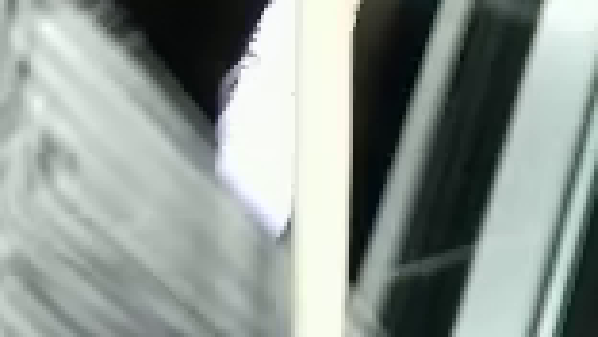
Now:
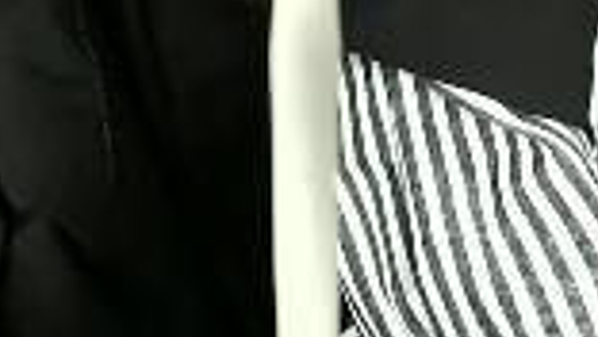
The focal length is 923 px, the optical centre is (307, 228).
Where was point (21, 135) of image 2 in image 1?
out of view
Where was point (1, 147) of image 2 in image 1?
out of view
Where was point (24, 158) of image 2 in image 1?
out of view
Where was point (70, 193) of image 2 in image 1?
out of view
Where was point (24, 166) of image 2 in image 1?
out of view
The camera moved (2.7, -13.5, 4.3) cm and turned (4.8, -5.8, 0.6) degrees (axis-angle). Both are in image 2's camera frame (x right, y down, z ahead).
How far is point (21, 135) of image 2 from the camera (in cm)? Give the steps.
In image 1: out of view, so can't triangulate
Depth ~ 27.5 cm
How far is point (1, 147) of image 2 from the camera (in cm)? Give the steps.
In image 1: out of view, so can't triangulate
Depth ~ 27.6 cm
